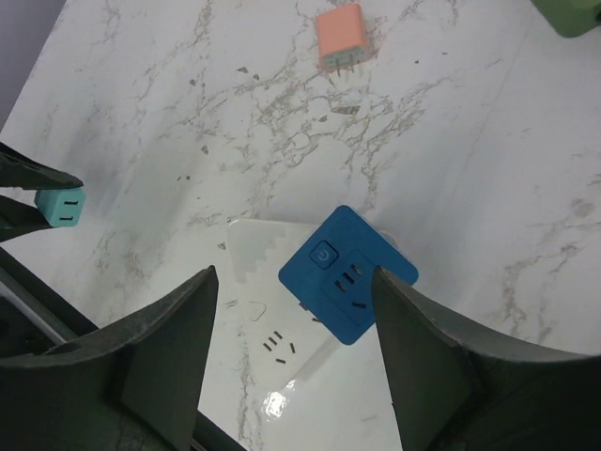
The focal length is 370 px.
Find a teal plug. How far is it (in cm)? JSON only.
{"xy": [61, 206], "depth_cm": 34.5}
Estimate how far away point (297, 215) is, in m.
0.326
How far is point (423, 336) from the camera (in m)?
0.087
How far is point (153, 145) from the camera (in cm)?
40.5
